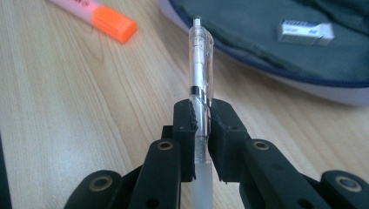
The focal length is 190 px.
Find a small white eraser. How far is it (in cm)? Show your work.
Position in the image: (305, 33)
Endpoints: (279, 30), (334, 35)
Apparent span = √((334 - 279)² + (35 - 30)²) = 55 px
Physical span ≈ 4.6 cm
Distance from the camera = focal length × physical span / apparent span = 190 × 4.6 / 55 = 15.9 cm
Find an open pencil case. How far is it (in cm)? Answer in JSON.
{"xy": [279, 48], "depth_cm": 16.8}
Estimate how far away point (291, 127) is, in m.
0.153
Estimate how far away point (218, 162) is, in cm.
7.9
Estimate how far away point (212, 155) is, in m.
0.085
